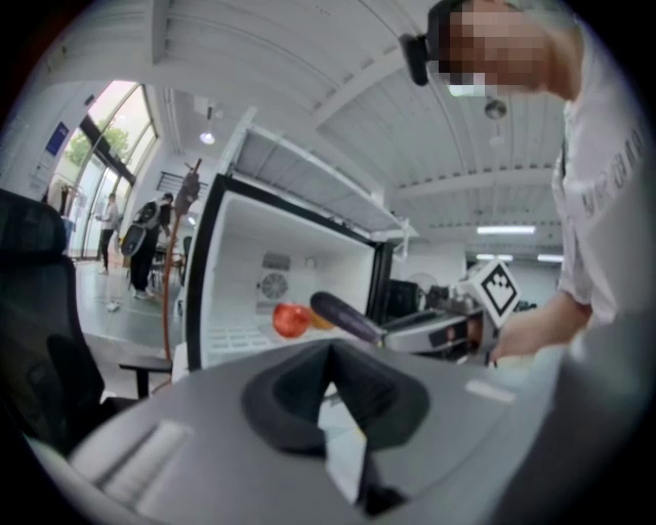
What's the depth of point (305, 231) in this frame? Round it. It's roughly 13 in from the lens.
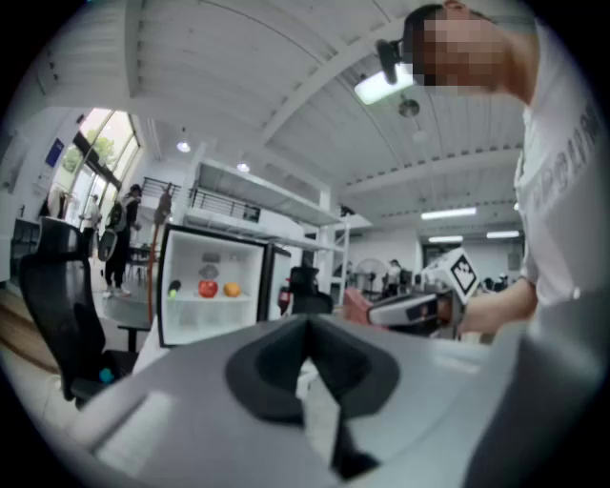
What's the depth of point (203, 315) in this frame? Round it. It's roughly 23 in from the lens.
